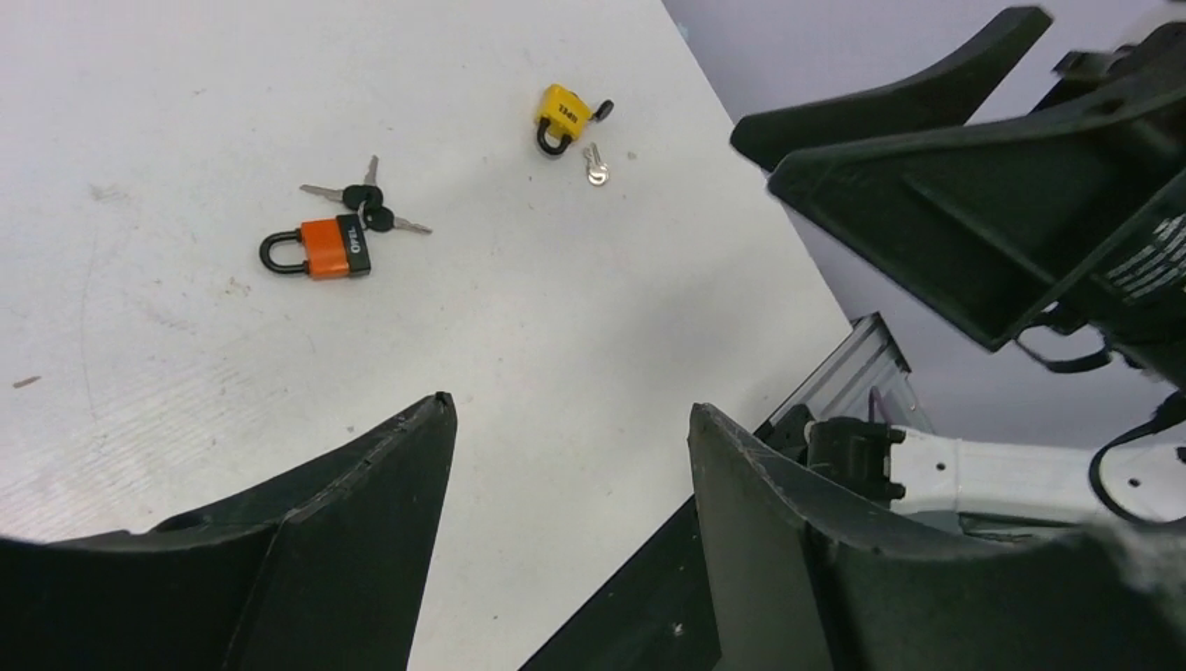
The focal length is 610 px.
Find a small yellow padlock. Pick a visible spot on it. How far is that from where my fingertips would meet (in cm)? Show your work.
Where the fingertips would meet: pixel (568, 412), depth ≈ 14.9 cm
Small yellow padlock: pixel (561, 118), depth ≈ 57.7 cm
Forward = object depth − fingertip depth = 57.7 − 14.9 = 42.8 cm
Right of the fingertips ≈ -2.2 cm
Down from the fingertips ≈ -23.2 cm
Straight-line distance = √(forward² + right² + down²) = √(42.8² + (-2.2)² + (-23.2)²) = 48.7 cm
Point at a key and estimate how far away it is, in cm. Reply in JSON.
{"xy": [381, 220], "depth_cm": 48.4}
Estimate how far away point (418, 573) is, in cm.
12.5
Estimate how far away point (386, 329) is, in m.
0.47
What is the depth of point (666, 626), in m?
0.53
